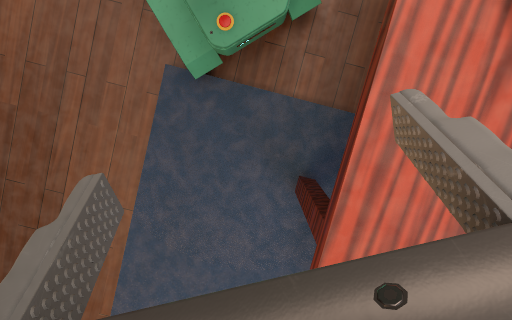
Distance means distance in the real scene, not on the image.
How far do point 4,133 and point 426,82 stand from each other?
1.372 meters

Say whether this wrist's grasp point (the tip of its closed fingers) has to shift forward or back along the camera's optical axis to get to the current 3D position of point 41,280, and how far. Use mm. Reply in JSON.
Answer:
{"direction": "back", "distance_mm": 48}

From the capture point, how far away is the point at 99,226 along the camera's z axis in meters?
0.139

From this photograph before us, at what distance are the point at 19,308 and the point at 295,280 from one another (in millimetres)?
75

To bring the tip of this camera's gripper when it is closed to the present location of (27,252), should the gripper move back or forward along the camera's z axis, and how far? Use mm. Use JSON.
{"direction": "back", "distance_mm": 36}

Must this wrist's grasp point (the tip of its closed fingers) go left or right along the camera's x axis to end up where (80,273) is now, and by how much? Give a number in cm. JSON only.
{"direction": "left", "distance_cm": 5.1}

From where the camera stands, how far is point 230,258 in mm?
1424

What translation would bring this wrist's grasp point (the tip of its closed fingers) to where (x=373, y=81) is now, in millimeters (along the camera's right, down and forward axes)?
(184, -120, 457)

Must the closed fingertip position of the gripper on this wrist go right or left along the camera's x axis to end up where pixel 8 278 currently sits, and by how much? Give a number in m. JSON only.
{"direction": "left", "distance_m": 0.065}

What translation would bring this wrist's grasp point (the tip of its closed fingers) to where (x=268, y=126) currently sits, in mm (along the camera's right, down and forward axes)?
(46, -113, 1202)

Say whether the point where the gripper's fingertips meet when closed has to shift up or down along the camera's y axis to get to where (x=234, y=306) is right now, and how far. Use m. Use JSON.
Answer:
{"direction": "down", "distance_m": 0.025}

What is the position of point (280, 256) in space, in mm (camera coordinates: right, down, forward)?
(88, 347, 1422)

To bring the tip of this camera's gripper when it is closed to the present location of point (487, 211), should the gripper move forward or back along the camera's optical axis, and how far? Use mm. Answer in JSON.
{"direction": "back", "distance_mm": 64}

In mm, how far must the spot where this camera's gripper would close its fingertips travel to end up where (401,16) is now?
540

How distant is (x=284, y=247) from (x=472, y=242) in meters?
1.391

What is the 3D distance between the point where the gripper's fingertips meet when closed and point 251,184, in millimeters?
1234

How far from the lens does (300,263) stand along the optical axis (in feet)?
4.678

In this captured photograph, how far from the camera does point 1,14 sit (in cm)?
131.8

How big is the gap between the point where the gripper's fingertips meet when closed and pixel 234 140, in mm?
1213

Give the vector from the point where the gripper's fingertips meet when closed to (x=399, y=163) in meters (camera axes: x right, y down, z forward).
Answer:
(0.231, 0.007, 0.476)
